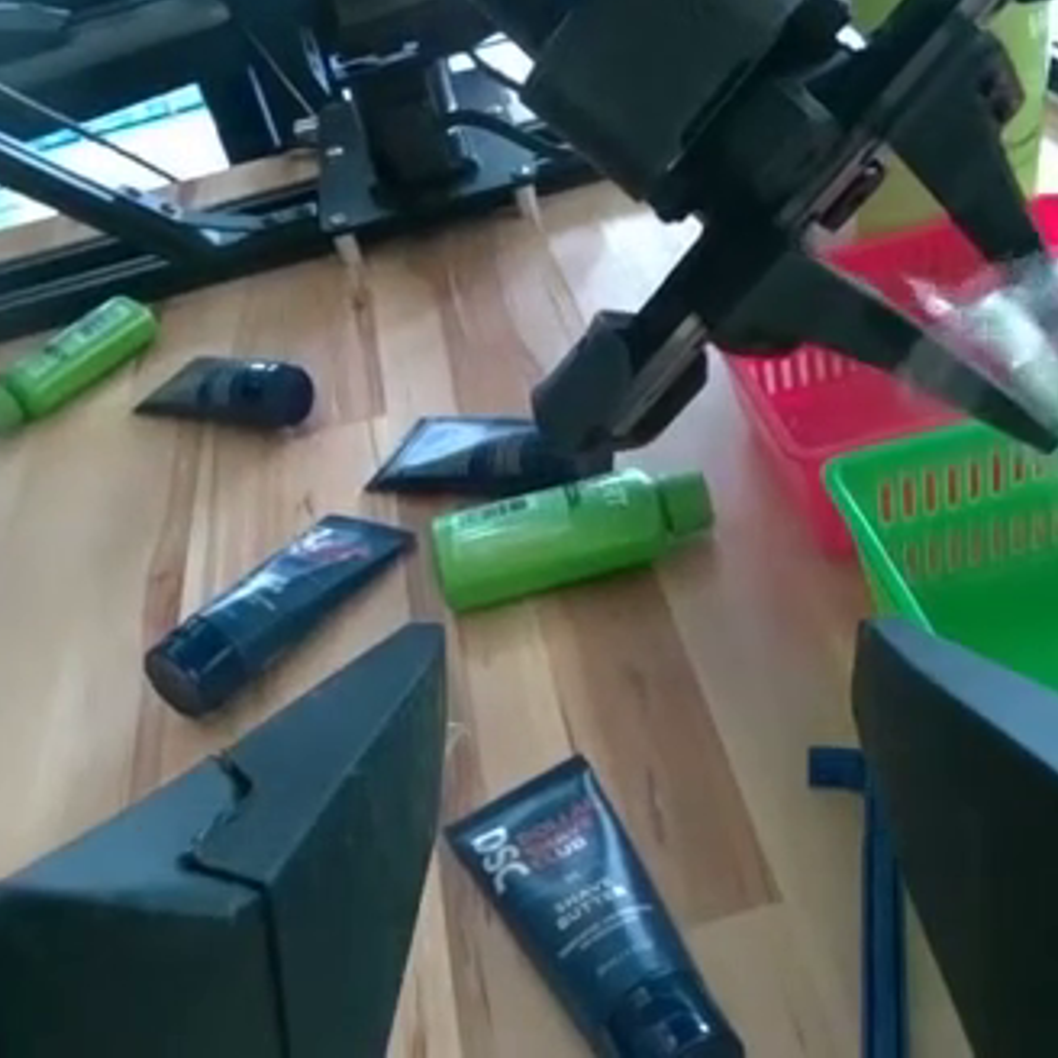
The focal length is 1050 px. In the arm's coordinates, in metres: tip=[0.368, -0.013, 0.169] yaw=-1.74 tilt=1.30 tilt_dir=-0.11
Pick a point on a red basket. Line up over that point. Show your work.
Red basket: pixel (830, 408)
Going straight down, the gripper lands: below the image
Error right in the image ≈ 0.060 m
Error up in the image ≈ 0.269 m
Image right, in the arm's axes = (cos(yaw), sin(yaw)) = (cos(-1.74), sin(-1.74)) = (-0.168, -0.986)
Image up, in the arm's axes = (-sin(yaw), cos(yaw)) = (0.986, -0.168)
Move = error right × image right + error up × image up = 0.060 × (-0.168, -0.986) + 0.269 × (0.986, -0.168) = (0.255, -0.104) m
Target = tip + move = (0.368, -0.013) + (0.255, -0.104) = (0.623, -0.117) m
Length of the move = √(0.255² + (-0.104)²) = 0.275 m
Lined up already (within 0.02 m)? 0.275 ≥ 0.02, so no
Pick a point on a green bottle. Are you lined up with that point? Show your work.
Green bottle: pixel (530, 543)
Going straight down, the gripper lands: below the image
Error right in the image ≈ -0.055 m
Error up in the image ≈ 0.196 m
Image right, in the arm's axes = (cos(yaw), sin(yaw)) = (cos(-1.74), sin(-1.74)) = (-0.168, -0.986)
Image up, in the arm's axes = (-sin(yaw), cos(yaw)) = (0.986, -0.168)
Move = error right × image right + error up × image up = -0.055 × (-0.168, -0.986) + 0.196 × (0.986, -0.168) = (0.202, 0.021) m
Target = tip + move = (0.368, -0.013) + (0.202, 0.021) = (0.570, 0.008) m
Length of the move = √(0.202² + 0.021²) = 0.203 m
Lined up (within 0.02 m)? 0.203 ≥ 0.02, so no
